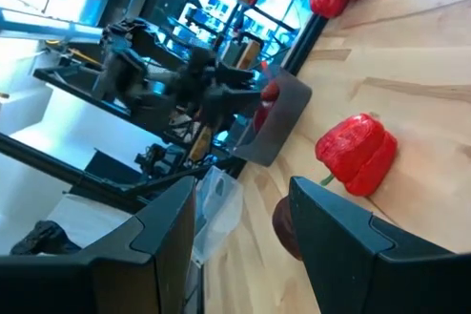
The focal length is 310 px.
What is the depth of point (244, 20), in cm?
367.5
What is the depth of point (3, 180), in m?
3.802
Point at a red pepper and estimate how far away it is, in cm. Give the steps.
Location: (357, 147)
Edge pixels: (335, 126), (382, 177)
Apparent size = √((382 - 335)² + (177 - 126)²) = 69 px
Real size ≈ 6.9 cm
Depth = focal length · real size / apparent size = 310 · 6.9 / 69 = 31.0 cm
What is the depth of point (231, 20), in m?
3.733
